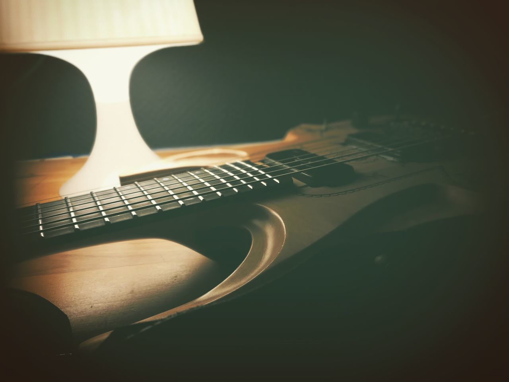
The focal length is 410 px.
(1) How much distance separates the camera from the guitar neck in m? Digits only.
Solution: 0.302
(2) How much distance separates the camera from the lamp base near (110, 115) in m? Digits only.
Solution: 0.398
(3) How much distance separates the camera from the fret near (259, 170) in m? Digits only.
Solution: 0.351
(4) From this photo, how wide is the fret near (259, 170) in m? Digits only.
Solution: 0.002
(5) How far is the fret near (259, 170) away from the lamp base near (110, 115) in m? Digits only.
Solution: 0.160
